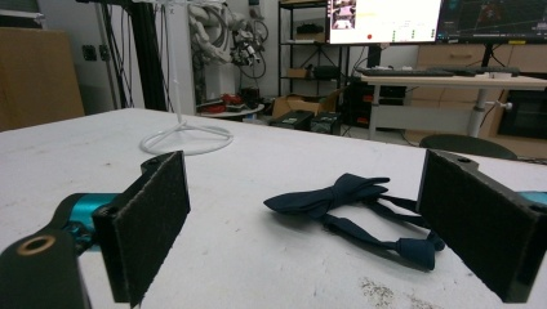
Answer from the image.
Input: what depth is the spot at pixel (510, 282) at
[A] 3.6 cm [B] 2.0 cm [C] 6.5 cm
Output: C
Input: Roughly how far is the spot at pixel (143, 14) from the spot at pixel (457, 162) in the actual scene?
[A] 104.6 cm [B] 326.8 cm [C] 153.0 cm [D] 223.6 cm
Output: C
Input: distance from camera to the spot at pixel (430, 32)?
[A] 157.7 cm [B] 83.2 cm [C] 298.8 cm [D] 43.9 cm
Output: A
